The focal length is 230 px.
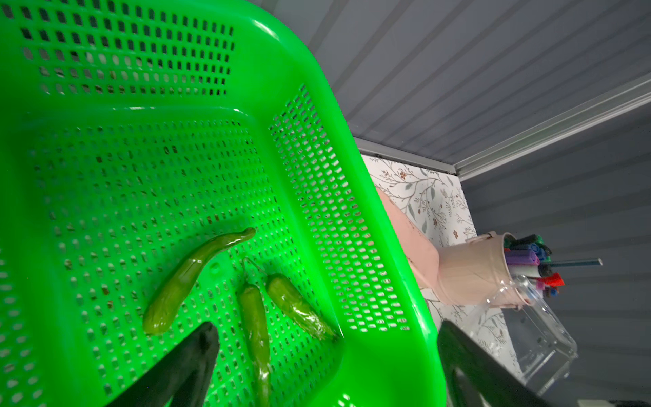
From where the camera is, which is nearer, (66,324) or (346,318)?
(66,324)

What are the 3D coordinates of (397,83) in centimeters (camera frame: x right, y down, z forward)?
(10.2, -15.5, 31.6)

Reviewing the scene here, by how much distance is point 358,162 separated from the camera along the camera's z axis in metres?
0.214

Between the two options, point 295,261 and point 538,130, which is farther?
point 538,130

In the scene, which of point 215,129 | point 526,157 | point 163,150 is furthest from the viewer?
point 526,157

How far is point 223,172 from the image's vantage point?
234 mm

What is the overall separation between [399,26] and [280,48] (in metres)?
0.129

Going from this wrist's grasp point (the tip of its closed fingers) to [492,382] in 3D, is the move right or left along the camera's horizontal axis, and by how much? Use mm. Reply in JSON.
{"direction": "right", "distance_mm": 47}

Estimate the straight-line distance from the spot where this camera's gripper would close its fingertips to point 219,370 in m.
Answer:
0.146

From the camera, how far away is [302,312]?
21.5cm

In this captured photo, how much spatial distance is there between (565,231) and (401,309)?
503 mm

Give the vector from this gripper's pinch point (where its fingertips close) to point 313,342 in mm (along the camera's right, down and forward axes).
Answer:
(-12, 84, 140)

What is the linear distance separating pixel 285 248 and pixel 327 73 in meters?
0.205

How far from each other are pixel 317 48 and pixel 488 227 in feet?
1.911

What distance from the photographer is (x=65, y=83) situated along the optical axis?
0.543ft

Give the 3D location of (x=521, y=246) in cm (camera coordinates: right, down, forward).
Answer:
(26.6, 5.4, 30.8)

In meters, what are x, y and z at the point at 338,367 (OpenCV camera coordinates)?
(0.015, 0.161, 0.239)

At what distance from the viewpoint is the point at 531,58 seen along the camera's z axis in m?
0.311

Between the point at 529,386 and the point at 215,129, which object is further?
the point at 529,386

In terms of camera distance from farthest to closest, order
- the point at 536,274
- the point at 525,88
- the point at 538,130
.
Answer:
the point at 538,130
the point at 525,88
the point at 536,274

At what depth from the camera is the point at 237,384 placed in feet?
0.620

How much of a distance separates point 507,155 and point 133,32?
69.2 centimetres

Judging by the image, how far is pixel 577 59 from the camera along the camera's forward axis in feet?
1.065

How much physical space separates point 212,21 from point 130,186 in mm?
144

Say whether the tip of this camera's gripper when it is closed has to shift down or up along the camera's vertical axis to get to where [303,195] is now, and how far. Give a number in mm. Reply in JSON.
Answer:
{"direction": "up", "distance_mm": 58}

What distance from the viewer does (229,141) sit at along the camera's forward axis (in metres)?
0.250

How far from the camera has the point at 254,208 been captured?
0.796ft
